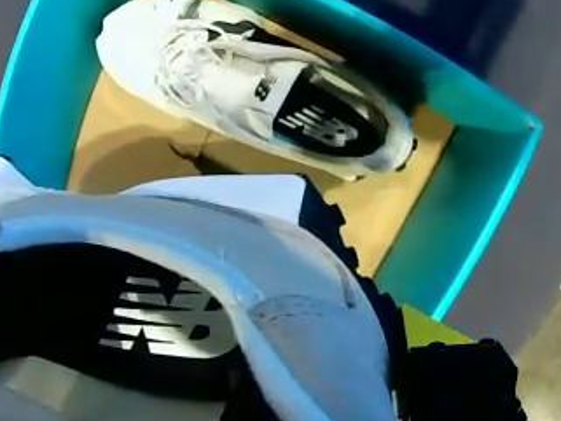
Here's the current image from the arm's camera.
1. Say whether the spot at pixel (553, 348) is located less than 300cm from the camera that shot this.
Yep.
2. What distance is the box at (472, 226) from the camera at?
22.5cm.
3. Depth reading at the spot at pixel (504, 220)?
34.7cm.
4. Check if the spot at pixel (369, 245) is closer to camera than the spot at pixel (378, 98).
Nope.
5. Need to know the nearer one: the spot at pixel (549, 20) or the spot at pixel (554, 322).
The spot at pixel (549, 20).
6. Tell me the distance between the camera and the spot at pixel (95, 121).
35.8cm.
7. Distance between the box at (472, 226) and the spot at pixel (378, 98) please
10.9cm.
